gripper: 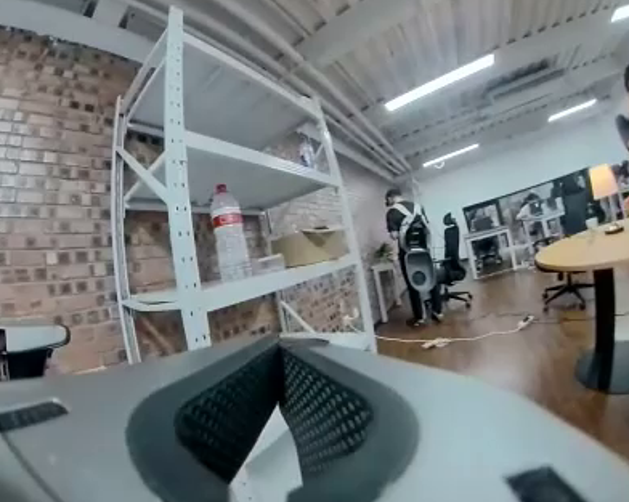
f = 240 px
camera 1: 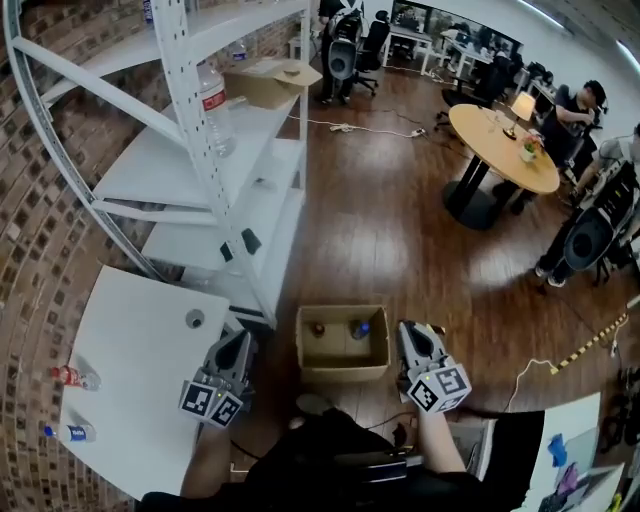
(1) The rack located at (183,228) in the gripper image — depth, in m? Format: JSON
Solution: {"estimate_m": 0.50}
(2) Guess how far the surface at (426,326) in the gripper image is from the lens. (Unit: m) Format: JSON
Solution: {"estimate_m": 2.64}
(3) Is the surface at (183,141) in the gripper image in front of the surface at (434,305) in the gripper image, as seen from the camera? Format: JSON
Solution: {"estimate": true}
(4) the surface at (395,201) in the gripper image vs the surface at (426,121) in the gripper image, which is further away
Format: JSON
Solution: {"estimate": "surface at (426,121) in the gripper image"}
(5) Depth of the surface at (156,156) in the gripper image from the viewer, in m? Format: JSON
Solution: {"estimate_m": 1.04}
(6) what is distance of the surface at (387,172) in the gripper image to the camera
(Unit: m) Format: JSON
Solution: {"estimate_m": 5.12}
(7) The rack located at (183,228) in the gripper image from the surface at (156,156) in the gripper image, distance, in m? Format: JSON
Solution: {"estimate_m": 0.88}
